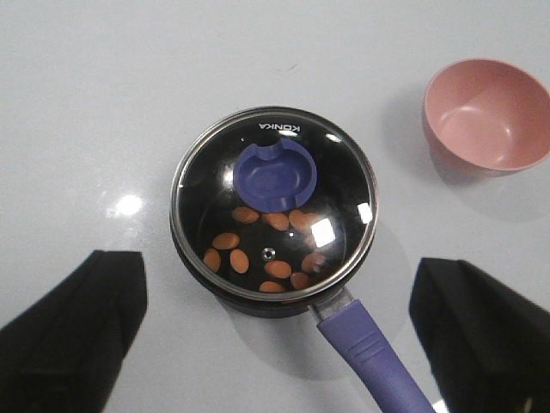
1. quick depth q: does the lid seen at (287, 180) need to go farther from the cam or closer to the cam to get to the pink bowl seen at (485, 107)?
Farther
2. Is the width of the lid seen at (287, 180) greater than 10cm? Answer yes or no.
Yes
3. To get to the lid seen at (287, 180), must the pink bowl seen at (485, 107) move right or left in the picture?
Left
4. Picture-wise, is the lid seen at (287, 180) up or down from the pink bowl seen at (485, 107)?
Down
